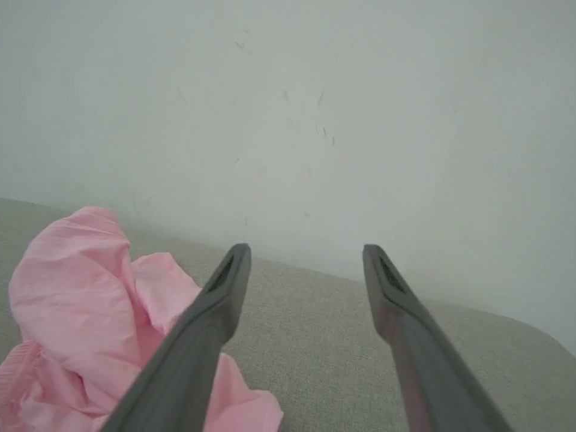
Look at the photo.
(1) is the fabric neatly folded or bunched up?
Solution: it's bunched up in a loose, crumpled heap.
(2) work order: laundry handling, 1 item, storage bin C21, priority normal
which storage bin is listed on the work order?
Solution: bin C21
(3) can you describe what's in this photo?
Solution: a crumpled pink piece of fabric lies on a grey surface at the lower left, with a pale, scuffed wall behind it. two dark gripper fingers reach in from the bottom of the view, and the rest of the surface looks empty.
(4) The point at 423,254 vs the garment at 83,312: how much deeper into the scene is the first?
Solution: ~28.7 centimetres
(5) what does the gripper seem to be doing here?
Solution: it looks like it's working on handling a piece of fabric, maybe to pick it up or fold it.
